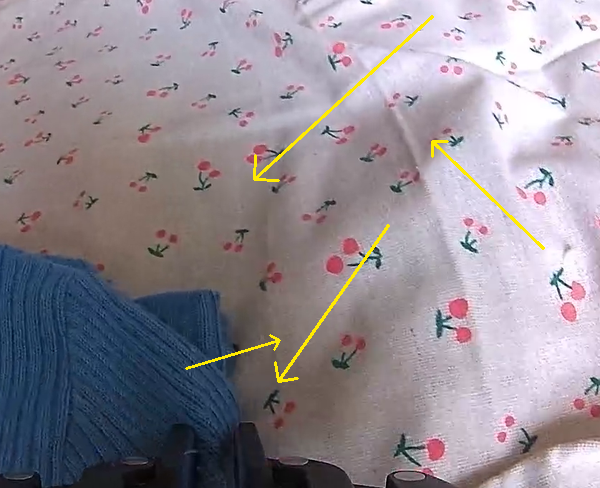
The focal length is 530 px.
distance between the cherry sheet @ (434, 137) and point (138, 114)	6.5 in
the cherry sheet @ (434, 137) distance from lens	8.0 in
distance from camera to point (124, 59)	12.9 in
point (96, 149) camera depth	10.5 in
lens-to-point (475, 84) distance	8.6 in
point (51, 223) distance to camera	9.4 in
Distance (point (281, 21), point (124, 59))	4.5 in
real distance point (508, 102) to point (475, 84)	0.6 in
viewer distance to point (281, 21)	11.1 in
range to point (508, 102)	8.4 in
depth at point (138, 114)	11.1 in
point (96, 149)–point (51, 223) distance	2.0 in
